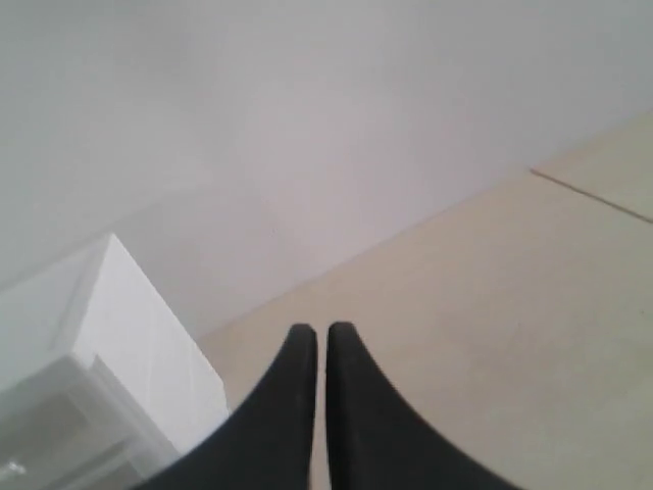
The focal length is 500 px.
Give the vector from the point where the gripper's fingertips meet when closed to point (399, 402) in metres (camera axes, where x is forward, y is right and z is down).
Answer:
(-0.036, 0.013, -0.002)

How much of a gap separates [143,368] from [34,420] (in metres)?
0.089

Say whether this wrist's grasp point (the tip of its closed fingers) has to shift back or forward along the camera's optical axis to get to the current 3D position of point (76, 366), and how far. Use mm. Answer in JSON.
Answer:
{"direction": "forward", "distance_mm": 208}

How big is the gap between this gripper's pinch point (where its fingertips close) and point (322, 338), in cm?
1.6

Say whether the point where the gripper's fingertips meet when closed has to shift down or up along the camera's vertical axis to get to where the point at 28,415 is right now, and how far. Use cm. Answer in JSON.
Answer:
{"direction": "down", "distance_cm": 9.4}

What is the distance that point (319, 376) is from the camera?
96 millimetres

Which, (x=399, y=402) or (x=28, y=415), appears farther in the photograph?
(x=28, y=415)

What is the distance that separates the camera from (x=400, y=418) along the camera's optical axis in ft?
0.256

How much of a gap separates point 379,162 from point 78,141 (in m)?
0.380

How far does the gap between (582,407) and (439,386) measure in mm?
122

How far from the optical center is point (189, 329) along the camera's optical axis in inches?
28.32

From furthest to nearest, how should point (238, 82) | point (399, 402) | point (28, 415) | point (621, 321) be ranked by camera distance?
point (238, 82) > point (621, 321) > point (28, 415) > point (399, 402)

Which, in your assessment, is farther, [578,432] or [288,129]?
[288,129]

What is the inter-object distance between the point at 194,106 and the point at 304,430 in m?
0.587

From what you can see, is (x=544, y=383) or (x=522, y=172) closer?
(x=544, y=383)

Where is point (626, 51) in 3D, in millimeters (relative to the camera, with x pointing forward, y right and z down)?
(730, 434, -247)

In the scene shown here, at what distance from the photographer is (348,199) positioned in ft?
2.322

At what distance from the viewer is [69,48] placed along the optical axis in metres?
0.561

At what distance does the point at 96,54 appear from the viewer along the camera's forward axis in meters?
0.569

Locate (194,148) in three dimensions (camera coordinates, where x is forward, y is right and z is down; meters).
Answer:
(0.631, -0.164, -0.094)

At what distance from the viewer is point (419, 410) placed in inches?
17.89

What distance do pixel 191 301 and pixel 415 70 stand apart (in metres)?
0.437

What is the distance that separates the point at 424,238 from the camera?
2.364ft

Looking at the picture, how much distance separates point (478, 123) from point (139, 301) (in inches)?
19.79

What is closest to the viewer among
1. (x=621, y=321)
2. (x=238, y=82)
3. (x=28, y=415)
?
(x=28, y=415)

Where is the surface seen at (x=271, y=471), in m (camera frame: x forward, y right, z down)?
(0.062, -0.007, 0.030)

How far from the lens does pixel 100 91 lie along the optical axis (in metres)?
0.584
